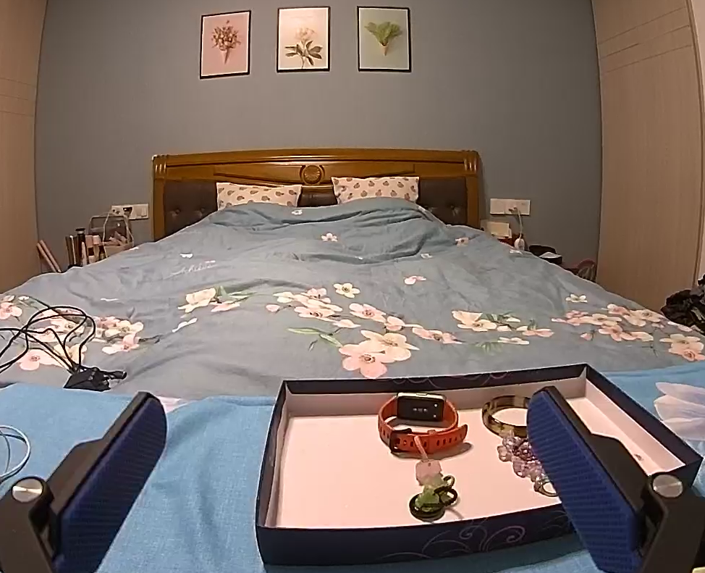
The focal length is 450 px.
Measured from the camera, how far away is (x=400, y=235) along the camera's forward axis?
1.88 m

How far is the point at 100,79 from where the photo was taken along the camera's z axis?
2209 millimetres

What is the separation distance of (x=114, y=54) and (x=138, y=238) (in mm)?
1173

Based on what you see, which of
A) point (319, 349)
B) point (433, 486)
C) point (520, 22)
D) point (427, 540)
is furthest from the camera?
point (520, 22)

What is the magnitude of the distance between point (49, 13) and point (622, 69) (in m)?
3.69

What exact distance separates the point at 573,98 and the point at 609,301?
6.180 feet

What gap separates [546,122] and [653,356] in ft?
6.92

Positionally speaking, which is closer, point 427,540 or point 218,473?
point 427,540

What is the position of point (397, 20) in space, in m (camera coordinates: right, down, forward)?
(0.259, -1.501, 2.201)

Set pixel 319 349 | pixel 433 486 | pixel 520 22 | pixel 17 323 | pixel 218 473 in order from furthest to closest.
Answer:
1. pixel 520 22
2. pixel 17 323
3. pixel 319 349
4. pixel 218 473
5. pixel 433 486

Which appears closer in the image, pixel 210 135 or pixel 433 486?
pixel 433 486

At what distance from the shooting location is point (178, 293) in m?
1.01

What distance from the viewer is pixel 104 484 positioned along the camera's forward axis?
7.4 centimetres

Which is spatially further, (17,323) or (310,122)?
(310,122)

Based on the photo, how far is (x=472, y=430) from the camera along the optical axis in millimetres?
355

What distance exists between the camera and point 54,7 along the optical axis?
2057 mm

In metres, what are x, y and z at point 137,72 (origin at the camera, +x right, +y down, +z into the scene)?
(-1.285, -1.262, 2.214)

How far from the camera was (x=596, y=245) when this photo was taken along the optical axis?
2546 mm

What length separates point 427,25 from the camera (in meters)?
2.21

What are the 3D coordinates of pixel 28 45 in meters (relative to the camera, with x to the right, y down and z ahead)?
(-2.095, -1.527, 1.991)

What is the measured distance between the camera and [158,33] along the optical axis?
2164 mm

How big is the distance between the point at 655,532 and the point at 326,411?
348 millimetres

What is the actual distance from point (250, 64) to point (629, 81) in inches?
85.95
